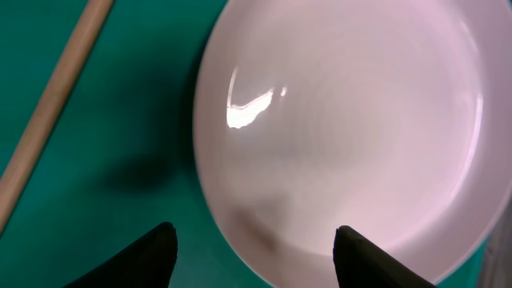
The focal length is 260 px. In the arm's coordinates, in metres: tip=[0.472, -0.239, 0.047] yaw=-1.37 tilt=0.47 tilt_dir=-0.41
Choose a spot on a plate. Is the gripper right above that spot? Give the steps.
Plate: pixel (344, 120)
Going straight down, the gripper lands at: (235, 207)
Offset right in the picture ~ 0.063 m
Offset up in the picture ~ 0.044 m
Picture right, in the arm's axes = (cos(yaw), sin(yaw)) = (cos(-1.37), sin(-1.37)) = (0.199, -0.980)
Picture up, in the arm's axes = (-sin(yaw), cos(yaw)) = (0.980, 0.199)
Move = offset right * picture right + offset up * picture up = 0.063 * (0.199, -0.980) + 0.044 * (0.980, 0.199) = (0.056, -0.053) m
Target = tip + move = (0.472, -0.239) + (0.056, -0.053) = (0.528, -0.292) m
Distance to move = sqrt(0.056**2 + (-0.053)**2) = 0.077 m
Lined up (within 0.02 m)? 0.077 >= 0.02, so no
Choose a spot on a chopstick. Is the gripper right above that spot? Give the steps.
Chopstick: pixel (48, 120)
Going straight down, the gripper lands at: (235, 207)
Offset right in the picture ~ -0.080 m
Offset up in the picture ~ 0.042 m
Picture right, in the arm's axes = (cos(yaw), sin(yaw)) = (cos(-1.37), sin(-1.37)) = (0.199, -0.980)
Picture up, in the arm's axes = (-sin(yaw), cos(yaw)) = (0.980, 0.199)
Move = offset right * picture right + offset up * picture up = -0.080 * (0.199, -0.980) + 0.042 * (0.980, 0.199) = (0.025, 0.087) m
Target = tip + move = (0.472, -0.239) + (0.025, 0.087) = (0.497, -0.152) m
Distance to move = sqrt(0.025**2 + 0.087**2) = 0.091 m
Lined up (within 0.02 m)? 0.091 >= 0.02, so no
